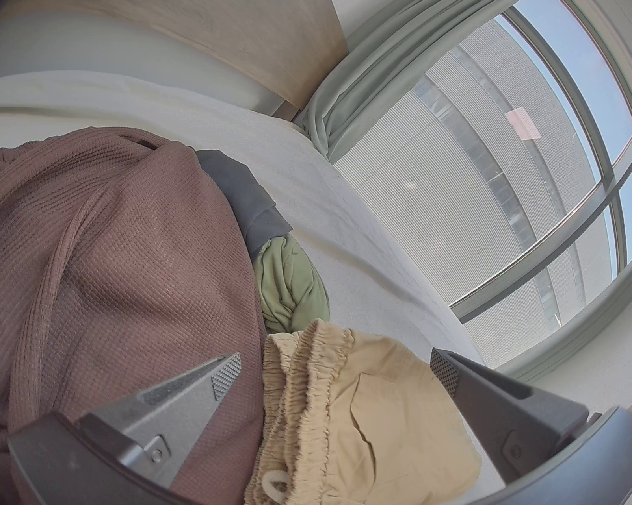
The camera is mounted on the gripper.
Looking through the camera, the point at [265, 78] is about 574 millimetres away.
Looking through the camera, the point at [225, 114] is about 410 millimetres away.
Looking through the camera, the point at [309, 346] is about 124 millimetres away.
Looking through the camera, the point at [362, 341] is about 142 millimetres away.
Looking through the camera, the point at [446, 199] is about 1020 millimetres away.
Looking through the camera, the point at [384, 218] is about 1166 millimetres away.
